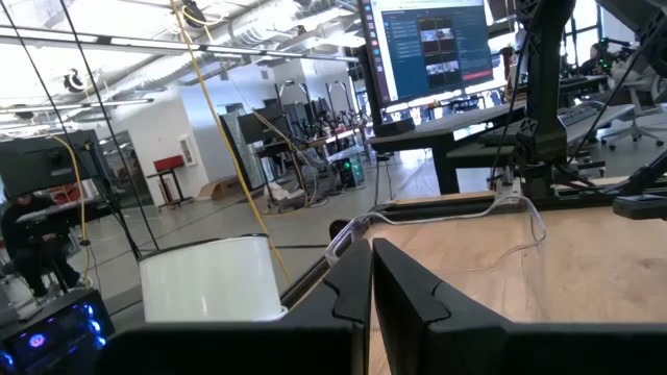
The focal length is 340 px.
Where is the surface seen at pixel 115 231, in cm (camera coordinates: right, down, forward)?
(-265.5, 49.2, 401.7)

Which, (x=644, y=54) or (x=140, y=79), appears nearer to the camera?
(x=644, y=54)

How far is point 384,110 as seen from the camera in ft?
4.203

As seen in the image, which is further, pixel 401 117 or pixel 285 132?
pixel 285 132

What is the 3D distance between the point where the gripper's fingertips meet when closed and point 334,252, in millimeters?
364

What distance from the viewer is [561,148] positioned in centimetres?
62.6

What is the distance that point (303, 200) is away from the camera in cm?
468.3

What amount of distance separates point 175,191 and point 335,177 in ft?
9.680

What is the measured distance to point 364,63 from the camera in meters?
1.265

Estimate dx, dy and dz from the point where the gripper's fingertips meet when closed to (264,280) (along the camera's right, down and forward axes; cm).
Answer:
(-6.8, 5.3, 15.9)

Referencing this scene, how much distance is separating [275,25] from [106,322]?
14.043ft

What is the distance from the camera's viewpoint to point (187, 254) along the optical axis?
0.779 ft

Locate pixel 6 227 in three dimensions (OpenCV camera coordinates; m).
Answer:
(-2.080, 0.232, 2.110)

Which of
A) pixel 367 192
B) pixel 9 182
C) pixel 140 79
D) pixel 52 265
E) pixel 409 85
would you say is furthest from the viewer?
pixel 140 79

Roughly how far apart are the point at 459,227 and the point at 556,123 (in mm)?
258

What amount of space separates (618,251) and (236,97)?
581.4cm

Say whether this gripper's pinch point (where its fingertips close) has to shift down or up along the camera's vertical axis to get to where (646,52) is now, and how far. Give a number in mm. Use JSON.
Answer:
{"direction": "up", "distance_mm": 174}

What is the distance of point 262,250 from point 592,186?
2.194 feet

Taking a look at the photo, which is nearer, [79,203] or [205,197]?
[79,203]

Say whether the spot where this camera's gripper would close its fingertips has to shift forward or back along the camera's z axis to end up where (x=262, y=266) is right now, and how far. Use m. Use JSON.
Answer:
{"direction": "forward", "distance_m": 0.161}

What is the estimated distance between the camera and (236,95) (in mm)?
5641

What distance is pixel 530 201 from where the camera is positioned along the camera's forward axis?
0.669 m

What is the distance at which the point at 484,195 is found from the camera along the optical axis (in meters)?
0.784

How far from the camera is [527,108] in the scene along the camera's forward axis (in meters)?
0.618

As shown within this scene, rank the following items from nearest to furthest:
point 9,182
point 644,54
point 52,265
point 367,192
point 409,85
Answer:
point 644,54, point 409,85, point 9,182, point 52,265, point 367,192

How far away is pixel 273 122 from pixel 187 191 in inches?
92.62

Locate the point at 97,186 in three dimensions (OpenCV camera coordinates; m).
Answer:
(-1.602, -0.026, 2.243)
